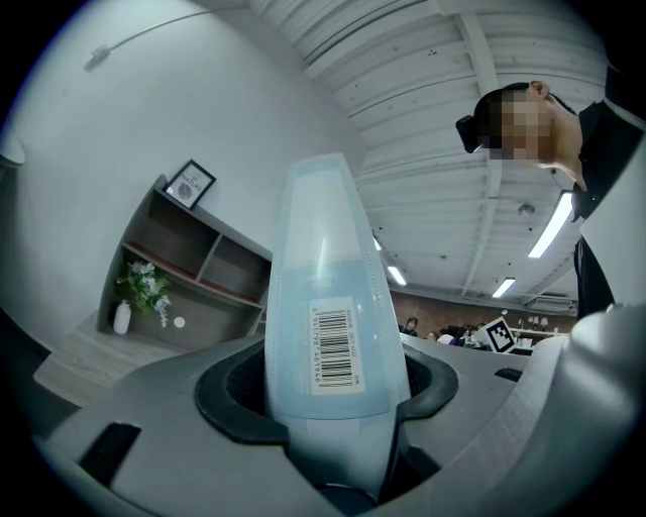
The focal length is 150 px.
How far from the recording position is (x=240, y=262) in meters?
0.693

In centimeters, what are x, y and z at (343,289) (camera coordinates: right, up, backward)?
(1.1, -1.9, -9.1)

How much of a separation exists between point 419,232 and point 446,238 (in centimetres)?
50.5

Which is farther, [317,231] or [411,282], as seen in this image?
[411,282]

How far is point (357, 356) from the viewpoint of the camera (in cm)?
7.1

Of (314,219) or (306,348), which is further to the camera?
(314,219)

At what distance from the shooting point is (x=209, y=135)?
49.9cm

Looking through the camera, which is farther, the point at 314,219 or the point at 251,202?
the point at 251,202

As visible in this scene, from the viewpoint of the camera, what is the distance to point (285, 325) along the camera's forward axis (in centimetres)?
8.7

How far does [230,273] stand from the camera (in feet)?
2.166

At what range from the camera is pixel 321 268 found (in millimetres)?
99

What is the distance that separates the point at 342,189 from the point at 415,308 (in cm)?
586.7

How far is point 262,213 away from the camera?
2.490 ft

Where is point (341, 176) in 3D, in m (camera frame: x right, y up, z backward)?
(0.014, 0.076, -0.132)

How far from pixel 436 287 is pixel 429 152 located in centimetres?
434.0

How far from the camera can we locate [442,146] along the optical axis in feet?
3.620

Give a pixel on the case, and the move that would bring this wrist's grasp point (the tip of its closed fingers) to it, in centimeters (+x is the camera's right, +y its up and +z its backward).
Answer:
(328, 302), offset (-0.7, 2.7, 2.1)

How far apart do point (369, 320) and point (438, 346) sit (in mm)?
42
